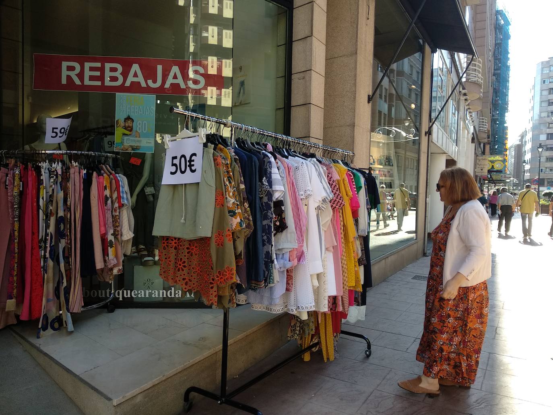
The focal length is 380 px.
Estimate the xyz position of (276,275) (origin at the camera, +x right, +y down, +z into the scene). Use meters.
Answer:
(0.00, 0.50, 2.81)

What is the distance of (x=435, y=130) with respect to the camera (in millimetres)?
10883

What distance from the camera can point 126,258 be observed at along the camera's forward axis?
4355mm

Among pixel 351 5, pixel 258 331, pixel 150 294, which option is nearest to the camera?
pixel 258 331

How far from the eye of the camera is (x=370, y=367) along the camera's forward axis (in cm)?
366

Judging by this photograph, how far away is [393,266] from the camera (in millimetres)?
7695

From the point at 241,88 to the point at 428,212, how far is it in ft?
23.7

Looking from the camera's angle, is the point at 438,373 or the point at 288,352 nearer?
the point at 438,373

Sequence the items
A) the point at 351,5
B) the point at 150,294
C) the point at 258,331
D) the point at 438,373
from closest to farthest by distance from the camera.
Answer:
the point at 438,373 → the point at 258,331 → the point at 150,294 → the point at 351,5

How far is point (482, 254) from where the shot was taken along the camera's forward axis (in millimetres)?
2863

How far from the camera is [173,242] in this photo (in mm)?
2652

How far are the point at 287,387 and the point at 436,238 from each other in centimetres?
183

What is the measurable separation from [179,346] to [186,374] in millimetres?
383

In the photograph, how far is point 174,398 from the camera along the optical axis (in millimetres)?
2855

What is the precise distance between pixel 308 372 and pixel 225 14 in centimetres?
421

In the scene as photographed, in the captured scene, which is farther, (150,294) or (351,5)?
(351,5)

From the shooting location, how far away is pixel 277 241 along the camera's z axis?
112 inches

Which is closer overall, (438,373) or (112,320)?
(438,373)

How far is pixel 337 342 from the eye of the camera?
13.4ft

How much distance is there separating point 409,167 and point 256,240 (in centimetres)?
717

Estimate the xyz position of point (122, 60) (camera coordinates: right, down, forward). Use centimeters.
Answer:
(-178, -170, 437)

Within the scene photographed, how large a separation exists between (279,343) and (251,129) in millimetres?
2348

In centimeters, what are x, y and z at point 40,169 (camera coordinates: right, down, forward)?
(-226, -37, 361)
